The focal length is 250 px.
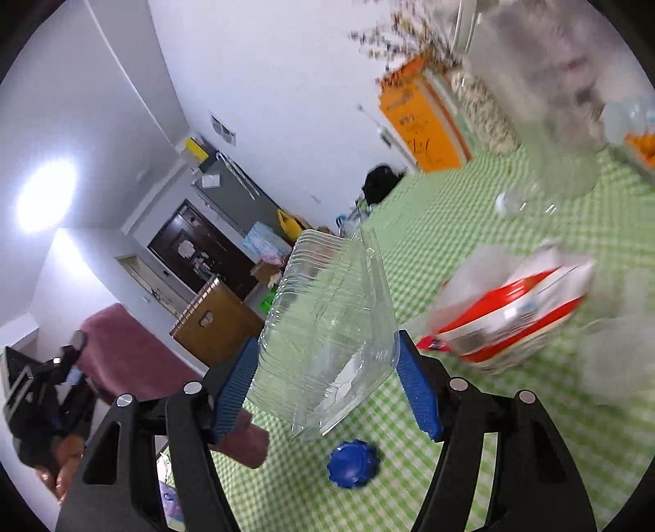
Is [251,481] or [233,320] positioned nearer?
[251,481]

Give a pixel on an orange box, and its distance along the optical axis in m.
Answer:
(421, 127), 0.457 m

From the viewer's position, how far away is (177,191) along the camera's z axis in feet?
12.42

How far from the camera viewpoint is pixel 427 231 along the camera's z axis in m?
0.39

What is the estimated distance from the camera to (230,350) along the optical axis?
1.12 meters

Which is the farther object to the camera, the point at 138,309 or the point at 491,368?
the point at 138,309

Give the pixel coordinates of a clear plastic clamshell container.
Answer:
(327,327)

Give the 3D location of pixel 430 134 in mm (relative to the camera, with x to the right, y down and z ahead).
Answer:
(224, -294, 452)

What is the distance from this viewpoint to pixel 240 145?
1931 millimetres

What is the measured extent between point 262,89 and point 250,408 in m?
1.27

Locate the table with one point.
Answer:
[470, 245]

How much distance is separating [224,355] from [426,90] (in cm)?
126.7

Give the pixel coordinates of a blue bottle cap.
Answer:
(352, 464)

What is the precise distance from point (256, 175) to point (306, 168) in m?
1.20

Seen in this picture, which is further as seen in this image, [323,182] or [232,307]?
[323,182]

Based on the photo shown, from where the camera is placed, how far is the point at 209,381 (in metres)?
0.08

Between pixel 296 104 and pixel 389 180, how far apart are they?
54.4cm

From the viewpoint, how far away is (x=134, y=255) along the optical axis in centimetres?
312.3

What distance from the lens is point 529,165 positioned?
0.28 meters

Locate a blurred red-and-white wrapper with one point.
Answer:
(511, 327)

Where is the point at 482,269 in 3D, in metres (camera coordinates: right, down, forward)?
(0.116, -0.001, 0.162)

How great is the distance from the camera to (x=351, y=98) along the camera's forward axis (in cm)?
69.4
